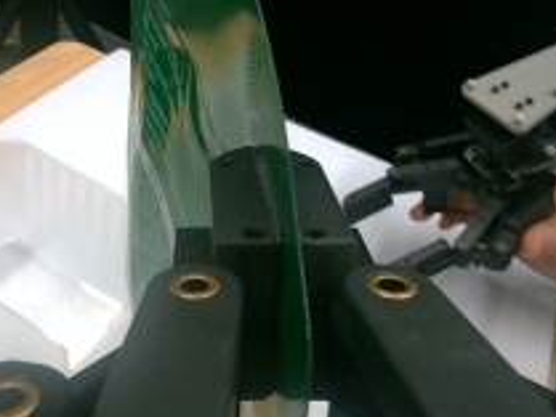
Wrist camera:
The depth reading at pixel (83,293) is 40.5 centimetres.
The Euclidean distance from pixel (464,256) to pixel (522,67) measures 12.3 centimetres.
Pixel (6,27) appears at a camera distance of 140.5 centimetres.
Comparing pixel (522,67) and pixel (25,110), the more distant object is pixel (25,110).
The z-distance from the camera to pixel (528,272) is 52.9 centimetres.
